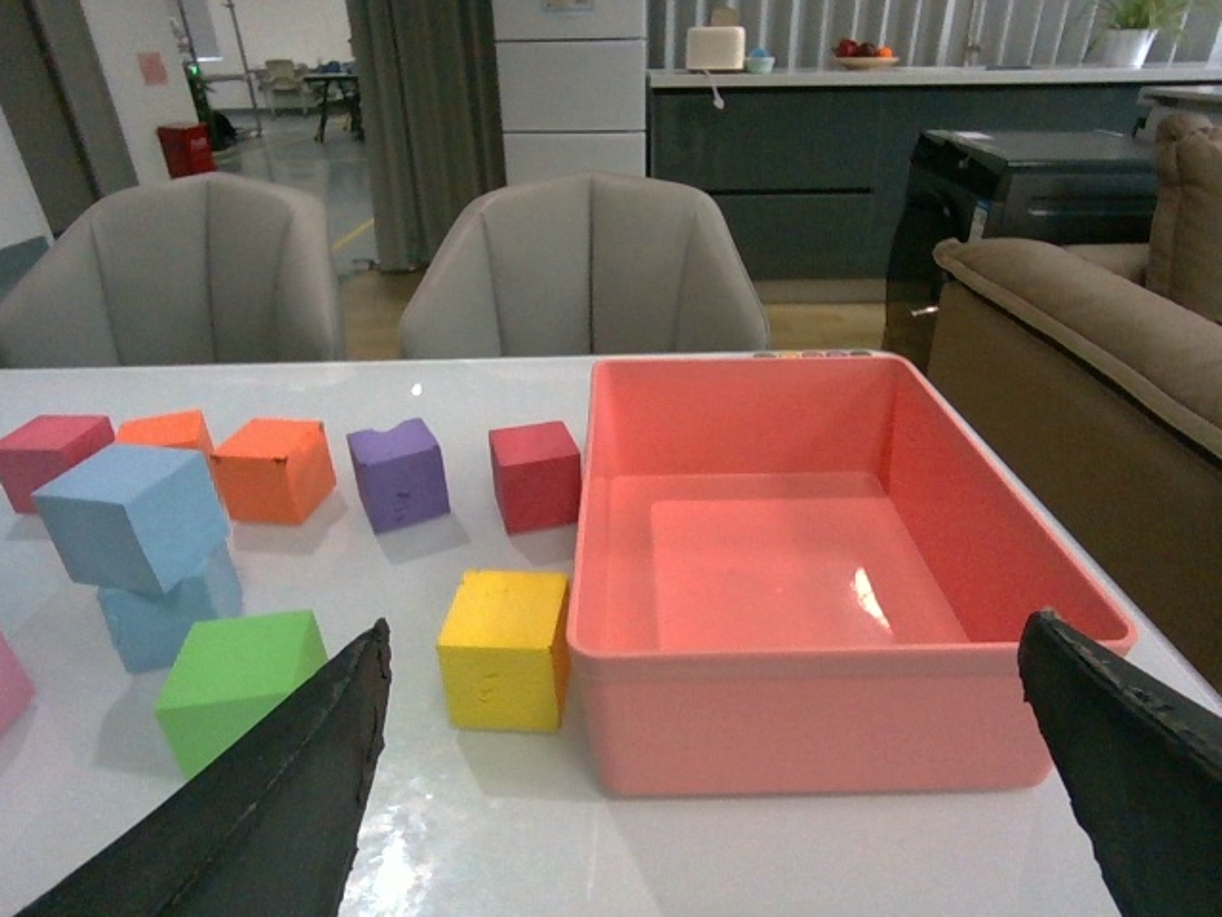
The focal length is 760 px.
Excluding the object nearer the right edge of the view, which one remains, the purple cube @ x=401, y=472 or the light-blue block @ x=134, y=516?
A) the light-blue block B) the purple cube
A)
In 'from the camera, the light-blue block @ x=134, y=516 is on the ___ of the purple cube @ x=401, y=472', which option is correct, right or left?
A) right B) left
B)
